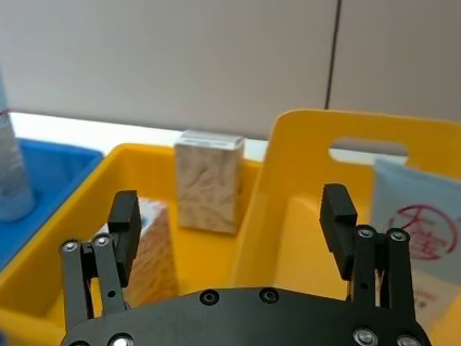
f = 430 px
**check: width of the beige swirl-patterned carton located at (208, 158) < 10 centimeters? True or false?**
true

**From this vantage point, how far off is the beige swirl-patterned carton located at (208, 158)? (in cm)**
Roughly 42 centimeters from the viewpoint.

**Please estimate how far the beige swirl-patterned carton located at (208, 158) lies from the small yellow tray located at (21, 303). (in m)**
Straight line: 0.20 meters.

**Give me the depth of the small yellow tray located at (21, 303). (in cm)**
It's 34 centimeters away.

